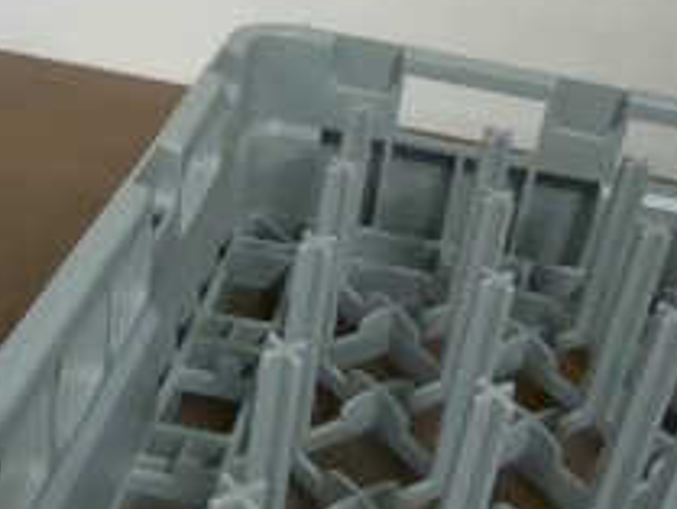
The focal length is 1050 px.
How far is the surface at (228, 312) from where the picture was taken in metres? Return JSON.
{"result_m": 0.425}
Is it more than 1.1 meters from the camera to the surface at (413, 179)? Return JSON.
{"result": false}
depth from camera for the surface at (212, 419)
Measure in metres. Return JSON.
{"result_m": 0.364}
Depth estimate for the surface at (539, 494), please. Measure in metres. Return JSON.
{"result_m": 0.355}
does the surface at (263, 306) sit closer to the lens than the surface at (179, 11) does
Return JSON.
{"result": true}
